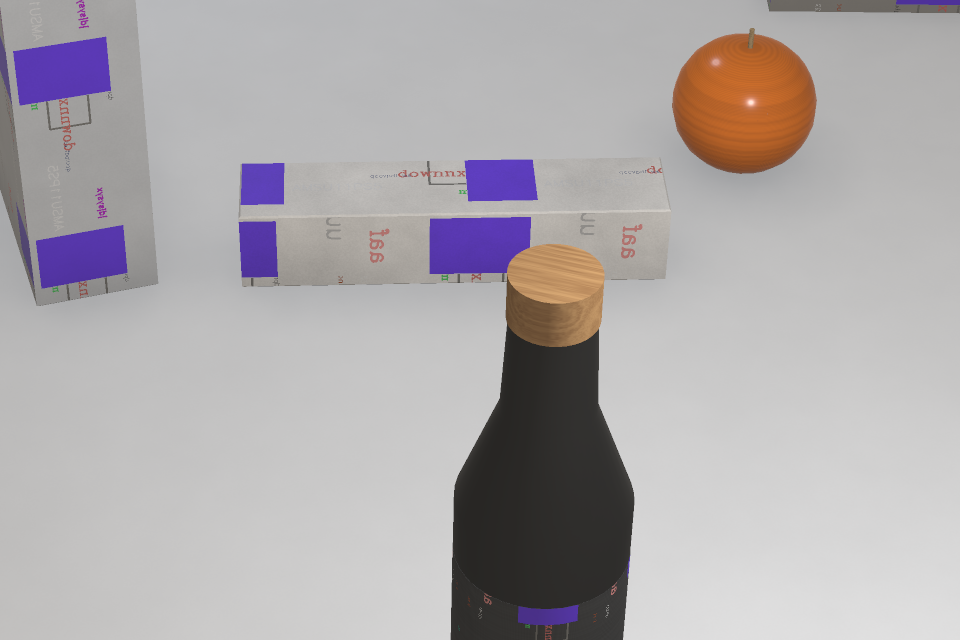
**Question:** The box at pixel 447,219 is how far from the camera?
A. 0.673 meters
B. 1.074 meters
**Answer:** B

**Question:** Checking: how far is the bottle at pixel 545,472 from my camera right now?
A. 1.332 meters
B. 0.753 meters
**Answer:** B

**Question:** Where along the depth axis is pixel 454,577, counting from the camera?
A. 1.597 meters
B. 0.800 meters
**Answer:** B

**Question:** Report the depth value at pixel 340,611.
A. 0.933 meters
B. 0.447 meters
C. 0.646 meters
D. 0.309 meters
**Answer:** A

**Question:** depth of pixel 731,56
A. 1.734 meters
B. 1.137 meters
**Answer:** B

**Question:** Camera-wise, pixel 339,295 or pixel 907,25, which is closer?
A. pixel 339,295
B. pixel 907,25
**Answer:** A

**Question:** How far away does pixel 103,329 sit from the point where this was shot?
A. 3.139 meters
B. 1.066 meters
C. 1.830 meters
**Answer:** B

